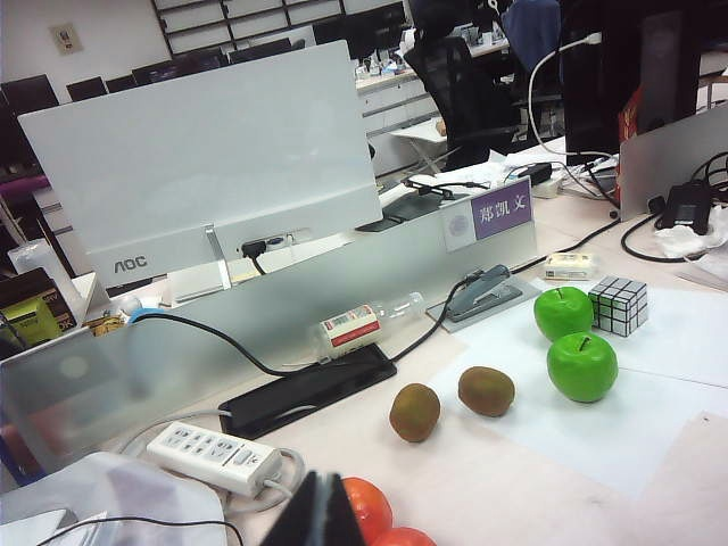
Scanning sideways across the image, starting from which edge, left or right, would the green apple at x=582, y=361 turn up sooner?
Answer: Right.
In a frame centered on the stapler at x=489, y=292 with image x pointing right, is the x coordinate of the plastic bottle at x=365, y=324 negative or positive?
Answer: Negative.
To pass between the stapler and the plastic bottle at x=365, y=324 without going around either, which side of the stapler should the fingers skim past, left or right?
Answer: Left.
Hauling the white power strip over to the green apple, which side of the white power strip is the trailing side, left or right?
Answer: Left.
